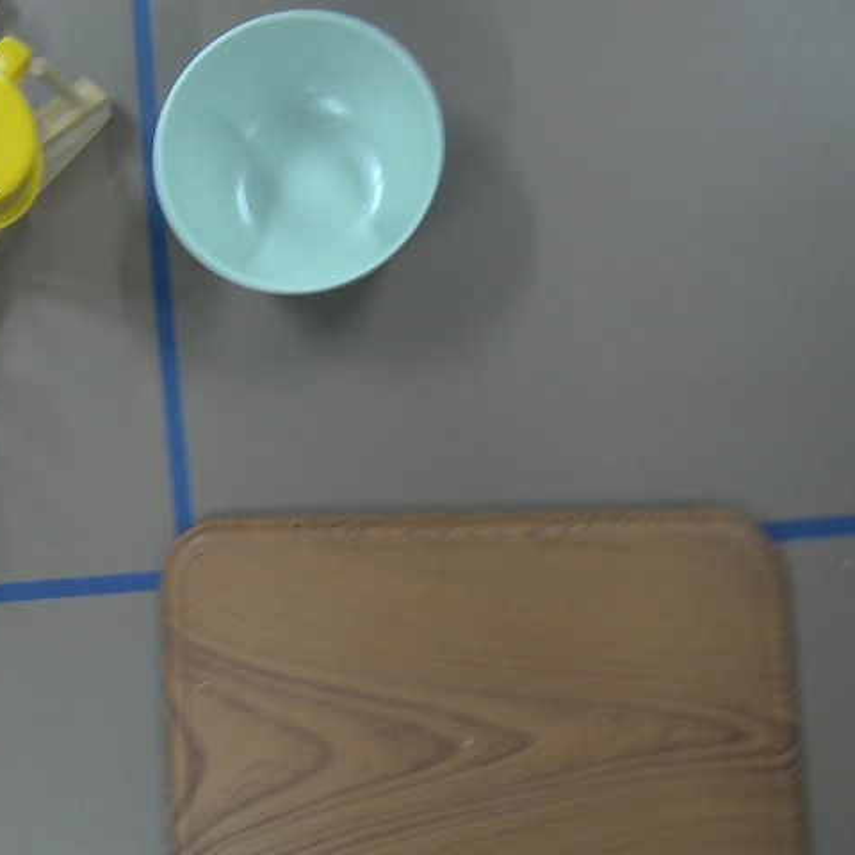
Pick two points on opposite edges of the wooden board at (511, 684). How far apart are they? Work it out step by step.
Actual size ≈ 29.8 cm
Edge pixels: (170, 684), (793, 684)
Size in pixels = 793 - 170 = 623 px
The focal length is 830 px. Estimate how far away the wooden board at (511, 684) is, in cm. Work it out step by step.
Distance = focal length * actual size / size in pixels = 830 * 29.8 / 623 = 39.7 cm
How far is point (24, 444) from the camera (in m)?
0.449
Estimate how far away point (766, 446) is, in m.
0.401
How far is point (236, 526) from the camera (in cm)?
42.2
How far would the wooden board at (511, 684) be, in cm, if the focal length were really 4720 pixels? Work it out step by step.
Distance = focal length * actual size / size in pixels = 4720 * 29.8 / 623 = 225.8 cm
